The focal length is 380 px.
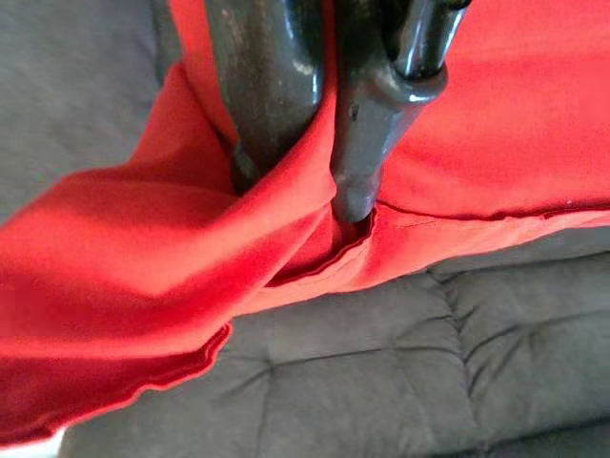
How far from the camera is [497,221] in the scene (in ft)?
0.373

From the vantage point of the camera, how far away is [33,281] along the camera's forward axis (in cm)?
6.8

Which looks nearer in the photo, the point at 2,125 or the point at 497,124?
the point at 497,124

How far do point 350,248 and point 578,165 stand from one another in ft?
0.258

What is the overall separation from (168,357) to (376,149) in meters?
0.055

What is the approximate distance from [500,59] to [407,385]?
2.356 ft

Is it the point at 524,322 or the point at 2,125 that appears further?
the point at 524,322

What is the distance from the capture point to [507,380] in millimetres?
761

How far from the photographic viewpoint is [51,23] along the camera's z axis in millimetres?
249

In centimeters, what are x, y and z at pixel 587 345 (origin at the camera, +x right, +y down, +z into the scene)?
(59.9, 24.9, 79.1)

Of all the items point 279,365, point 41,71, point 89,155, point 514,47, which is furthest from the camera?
point 279,365

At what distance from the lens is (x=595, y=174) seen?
0.115m

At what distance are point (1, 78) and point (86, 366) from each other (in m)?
0.269

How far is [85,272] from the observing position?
6.8 centimetres

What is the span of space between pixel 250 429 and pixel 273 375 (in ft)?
0.307

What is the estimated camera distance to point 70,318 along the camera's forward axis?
0.068m

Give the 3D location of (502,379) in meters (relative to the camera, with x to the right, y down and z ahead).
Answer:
(0.401, 0.308, 0.761)

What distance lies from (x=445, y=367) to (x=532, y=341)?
0.695 feet

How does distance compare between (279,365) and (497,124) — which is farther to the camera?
(279,365)

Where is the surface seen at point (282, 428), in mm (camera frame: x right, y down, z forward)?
(-41, 342, 639)

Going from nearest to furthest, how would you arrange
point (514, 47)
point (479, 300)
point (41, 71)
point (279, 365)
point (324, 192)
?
1. point (324, 192)
2. point (514, 47)
3. point (41, 71)
4. point (279, 365)
5. point (479, 300)

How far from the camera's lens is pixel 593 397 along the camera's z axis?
76.7 cm

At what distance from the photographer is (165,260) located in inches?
2.58
